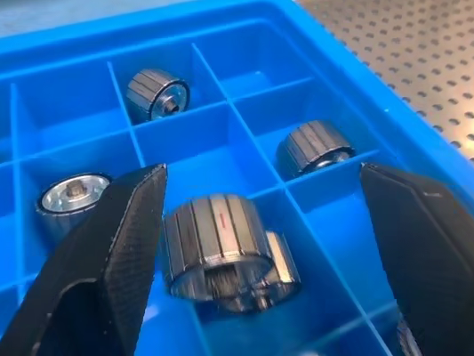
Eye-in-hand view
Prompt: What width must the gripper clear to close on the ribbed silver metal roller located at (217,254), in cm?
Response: My estimate is 3.6 cm.

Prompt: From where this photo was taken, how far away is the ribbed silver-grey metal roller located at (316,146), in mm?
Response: Maybe 165 mm.

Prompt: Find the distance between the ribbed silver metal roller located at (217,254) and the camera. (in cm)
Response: 10.8 cm or so.

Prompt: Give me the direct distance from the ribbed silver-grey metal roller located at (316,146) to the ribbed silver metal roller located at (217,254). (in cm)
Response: It's about 7.9 cm.

